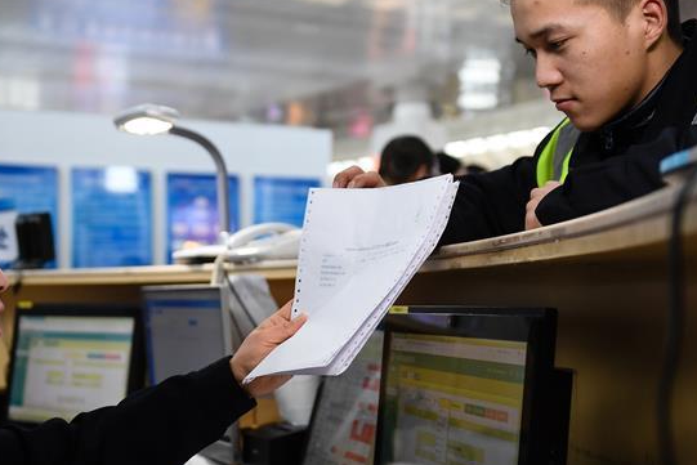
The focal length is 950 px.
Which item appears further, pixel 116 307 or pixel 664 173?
pixel 116 307

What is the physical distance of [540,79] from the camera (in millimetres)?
1312

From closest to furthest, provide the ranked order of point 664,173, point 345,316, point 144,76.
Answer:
point 664,173 < point 345,316 < point 144,76

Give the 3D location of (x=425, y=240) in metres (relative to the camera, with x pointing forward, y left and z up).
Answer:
(1.14, -0.09, -0.01)

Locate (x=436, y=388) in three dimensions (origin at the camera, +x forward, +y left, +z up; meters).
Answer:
(1.34, -0.12, -0.22)

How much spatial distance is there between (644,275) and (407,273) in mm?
360

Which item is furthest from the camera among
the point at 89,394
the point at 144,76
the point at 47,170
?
the point at 144,76

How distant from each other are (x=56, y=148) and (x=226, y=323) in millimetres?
4418

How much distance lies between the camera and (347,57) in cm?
1032

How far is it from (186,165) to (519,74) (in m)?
5.10

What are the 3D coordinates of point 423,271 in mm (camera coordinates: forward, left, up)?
(1375, -107, -56)

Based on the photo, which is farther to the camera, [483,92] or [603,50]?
[483,92]

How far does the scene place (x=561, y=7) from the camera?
4.12 ft

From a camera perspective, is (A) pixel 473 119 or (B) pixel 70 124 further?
(A) pixel 473 119

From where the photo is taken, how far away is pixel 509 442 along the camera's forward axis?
3.73ft

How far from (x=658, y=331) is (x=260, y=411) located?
128 centimetres

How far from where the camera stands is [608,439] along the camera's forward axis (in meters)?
1.41

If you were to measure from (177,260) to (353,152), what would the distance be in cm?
1221

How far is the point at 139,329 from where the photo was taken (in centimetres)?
251

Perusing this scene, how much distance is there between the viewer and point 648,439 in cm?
132

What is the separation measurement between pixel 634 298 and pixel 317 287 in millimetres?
445

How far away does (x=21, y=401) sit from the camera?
108 inches

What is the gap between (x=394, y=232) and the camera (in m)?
1.20
